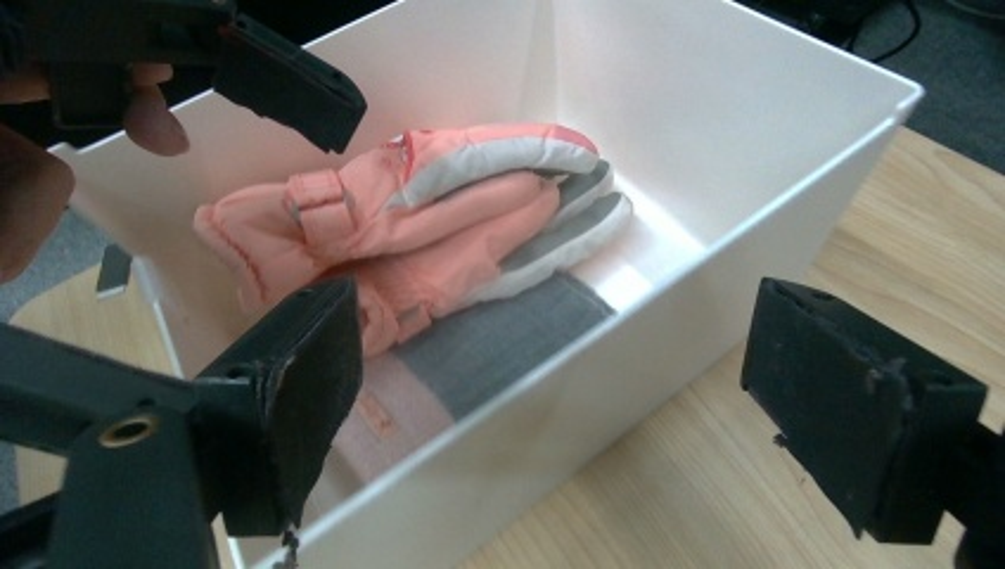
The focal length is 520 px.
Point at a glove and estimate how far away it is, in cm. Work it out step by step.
Position in the image: (378, 207)
Opposite edges: (224, 258), (568, 128)
Size in the image = √((568 − 224)² + (258 − 128)²) = 368 px
Real size ≈ 17.4 cm
Distance from the camera = focal length × real size ÷ size in the image = 520 × 17.4 ÷ 368 = 24.6 cm
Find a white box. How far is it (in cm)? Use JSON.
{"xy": [740, 119], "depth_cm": 24.9}
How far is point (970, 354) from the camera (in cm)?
27.1
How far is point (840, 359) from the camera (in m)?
0.073
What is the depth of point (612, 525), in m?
0.247
